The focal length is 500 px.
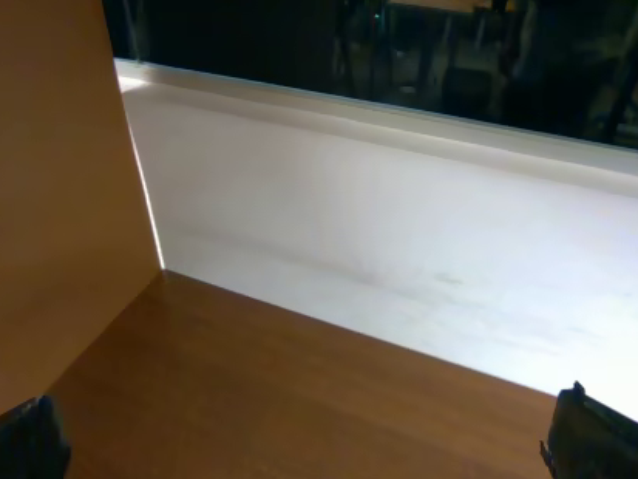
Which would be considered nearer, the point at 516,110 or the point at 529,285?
the point at 516,110

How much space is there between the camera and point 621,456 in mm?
74

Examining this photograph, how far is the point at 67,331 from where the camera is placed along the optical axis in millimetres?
768

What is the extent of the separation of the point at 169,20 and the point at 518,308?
0.646 m

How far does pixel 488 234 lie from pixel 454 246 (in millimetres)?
50

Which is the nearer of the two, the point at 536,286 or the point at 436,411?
the point at 536,286

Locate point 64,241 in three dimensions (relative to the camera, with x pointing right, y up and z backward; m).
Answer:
(-0.368, -0.003, -0.715)

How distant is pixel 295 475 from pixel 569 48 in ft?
2.040

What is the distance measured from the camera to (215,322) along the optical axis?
877 millimetres

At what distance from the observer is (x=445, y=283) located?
72.8cm

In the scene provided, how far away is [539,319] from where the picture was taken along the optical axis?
0.699 m

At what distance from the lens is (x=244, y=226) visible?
820mm

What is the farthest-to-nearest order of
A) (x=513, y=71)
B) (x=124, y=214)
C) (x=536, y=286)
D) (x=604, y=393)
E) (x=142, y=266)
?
(x=142, y=266)
(x=124, y=214)
(x=604, y=393)
(x=536, y=286)
(x=513, y=71)

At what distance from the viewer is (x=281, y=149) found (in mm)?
700

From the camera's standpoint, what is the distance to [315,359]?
0.820m

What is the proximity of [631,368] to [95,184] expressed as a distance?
0.808 m

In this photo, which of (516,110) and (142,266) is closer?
(516,110)

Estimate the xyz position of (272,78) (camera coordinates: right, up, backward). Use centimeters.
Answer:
(-6.6, 23.0, -71.4)

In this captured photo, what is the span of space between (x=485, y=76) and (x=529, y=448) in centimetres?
50.8

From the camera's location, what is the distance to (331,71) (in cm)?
67.9

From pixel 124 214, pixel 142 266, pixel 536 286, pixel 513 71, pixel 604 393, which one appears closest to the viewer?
pixel 513 71

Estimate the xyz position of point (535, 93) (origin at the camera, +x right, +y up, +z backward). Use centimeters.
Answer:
(25.6, 17.3, -59.8)

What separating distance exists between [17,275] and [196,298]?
12.88 inches
